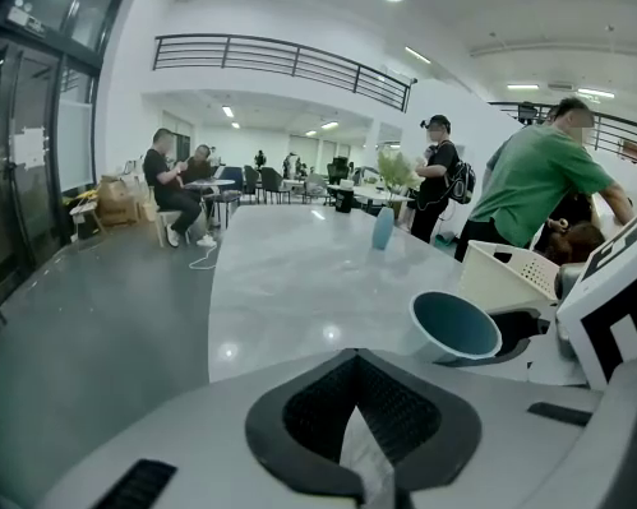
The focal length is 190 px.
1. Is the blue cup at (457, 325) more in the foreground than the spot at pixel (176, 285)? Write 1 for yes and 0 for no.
1
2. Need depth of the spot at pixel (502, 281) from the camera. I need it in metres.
0.2 meters
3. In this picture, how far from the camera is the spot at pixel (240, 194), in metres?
2.6 meters
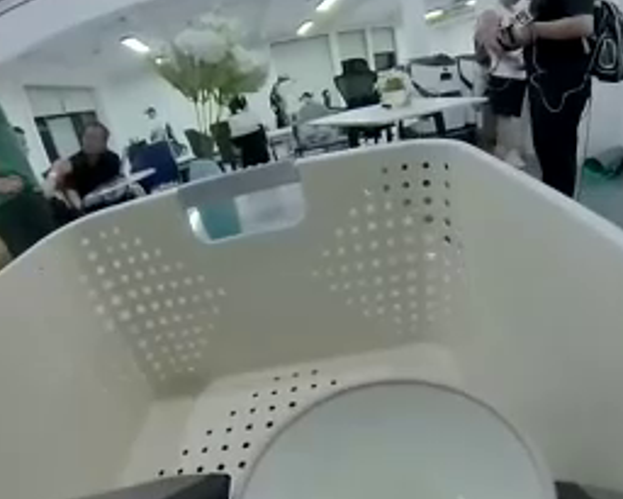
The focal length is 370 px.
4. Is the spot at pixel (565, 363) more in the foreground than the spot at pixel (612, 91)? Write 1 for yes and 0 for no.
1
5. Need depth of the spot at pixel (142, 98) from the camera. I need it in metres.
5.0 meters
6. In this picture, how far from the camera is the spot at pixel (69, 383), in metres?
0.2 meters
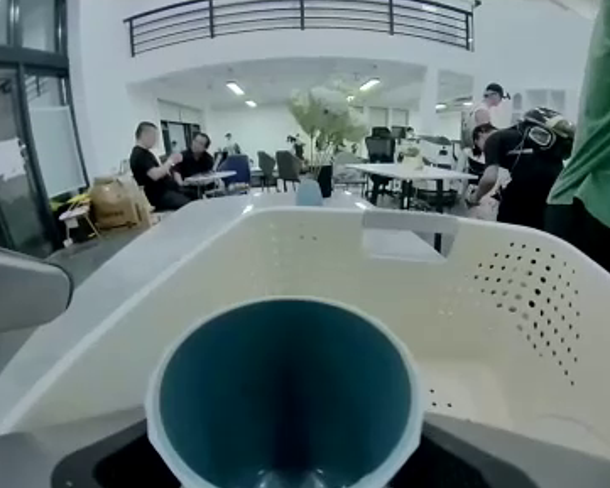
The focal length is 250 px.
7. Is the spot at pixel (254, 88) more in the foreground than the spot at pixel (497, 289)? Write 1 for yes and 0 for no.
0
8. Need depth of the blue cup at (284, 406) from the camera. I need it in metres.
0.1 meters
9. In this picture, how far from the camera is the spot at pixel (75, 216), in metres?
2.6 meters
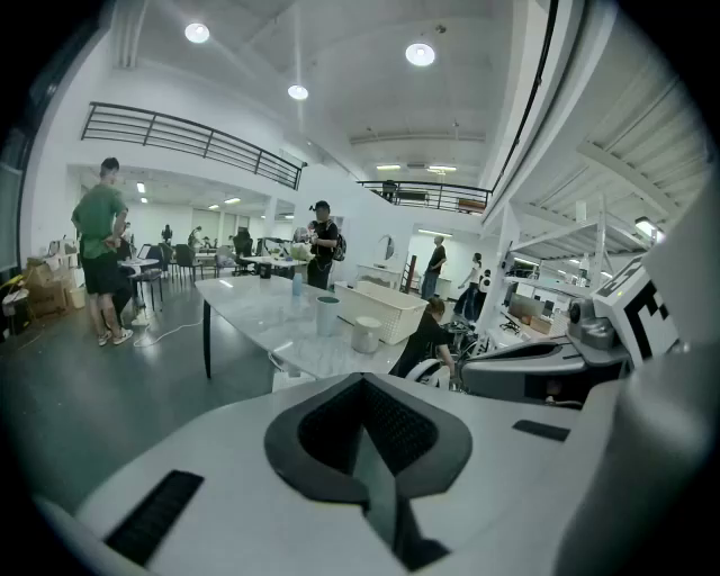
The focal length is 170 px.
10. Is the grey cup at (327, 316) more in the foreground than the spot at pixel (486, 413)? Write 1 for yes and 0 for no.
0
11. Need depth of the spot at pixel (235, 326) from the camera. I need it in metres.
0.5 meters
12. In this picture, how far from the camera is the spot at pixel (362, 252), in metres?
4.1 meters
